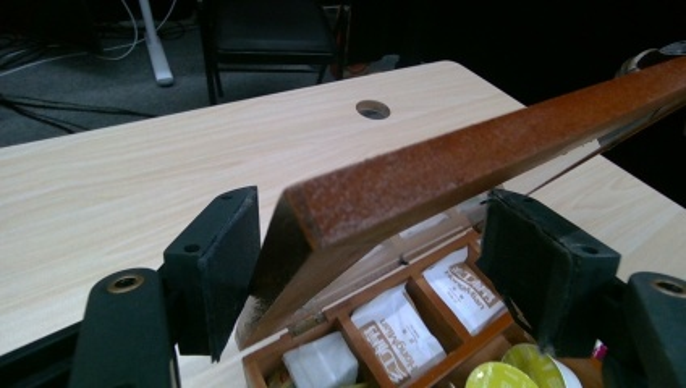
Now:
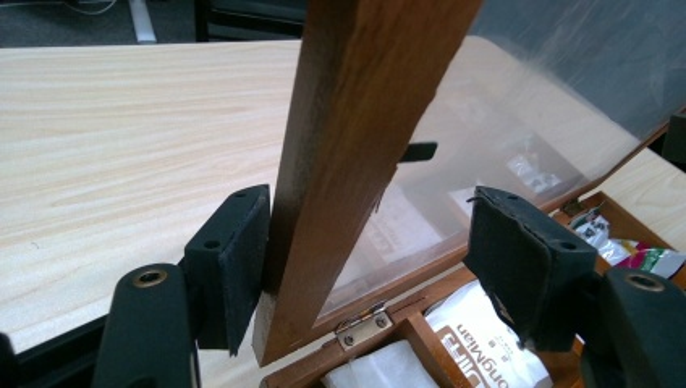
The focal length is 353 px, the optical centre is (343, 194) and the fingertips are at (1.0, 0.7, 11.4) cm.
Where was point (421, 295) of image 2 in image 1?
[349, 301]
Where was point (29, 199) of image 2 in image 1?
[93, 251]
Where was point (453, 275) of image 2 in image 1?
[375, 286]
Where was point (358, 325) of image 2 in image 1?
[303, 323]
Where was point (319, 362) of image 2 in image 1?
[276, 347]
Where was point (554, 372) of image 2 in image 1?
[448, 347]
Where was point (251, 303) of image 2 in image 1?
[236, 307]
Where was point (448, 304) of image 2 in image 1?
[371, 306]
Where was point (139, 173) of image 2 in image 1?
[164, 224]
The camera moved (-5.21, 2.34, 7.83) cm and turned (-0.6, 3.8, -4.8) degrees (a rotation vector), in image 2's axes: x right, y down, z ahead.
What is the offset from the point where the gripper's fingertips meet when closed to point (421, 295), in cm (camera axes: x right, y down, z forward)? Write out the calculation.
Same point in image 1: (349, 301)
Lens distortion: small
With the camera's turn undone = (349, 301) rotated by (0.6, -3.8, 4.8) degrees = (317, 296)
Disparity in x = 317 - 421 = -104 px
Pixels from centre = 317 - 343 = -26 px
Depth = (focal length * move right - pixels from centre * move ahead) / disparity = (353 * (-5.21) - (-26) * 7.83) / (-104) = (-1839.13 - (-203.58)) / (-104) = -1635.55 / (-104) = 15.7 cm
Right of the camera = (x - centre x) * depth / focal length = (421 - 343) * 15.7 / 353 = 3.5 cm
Down from the camera = (y - centre y) * depth / focal length = (295 - 194) * 15.7 / 353 = 4.5 cm
From the fingertips = (right, down, depth) - fingertips = (3.5, 4.5, 15.7) - (1.0, 0.7, 11.4) = (2.5, 3.8, 4.3) cm
If I closed now, would that point be between the fingertips? no
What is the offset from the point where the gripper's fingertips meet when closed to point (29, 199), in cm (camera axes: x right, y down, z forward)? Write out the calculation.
Same point in image 1: (93, 251)
Lens distortion: small
With the camera's turn undone = (93, 251) rotated by (0.6, -3.8, 4.8) degrees = (52, 227)
Disparity in y = 227 - 199 = 28 px
Pixels from centre = 227 - 194 = 33 px
Depth = (focal length * move down - pixels from centre * move ahead) / disparity = (353 * 2.34 - 33 * 7.83) / 28 = (826.02 - 258.39) / 28 = 567.63 / 28 = 20.3 cm
Right of the camera: about -18.3 cm
Down from the camera: about 0.3 cm
From the fingertips = (right, down, depth) - fingertips = (-18.3, 0.3, 20.3) - (1.0, 0.7, 11.4) = (-19.3, -0.4, 8.9) cm
If I closed now, would that point be between the fingertips? no
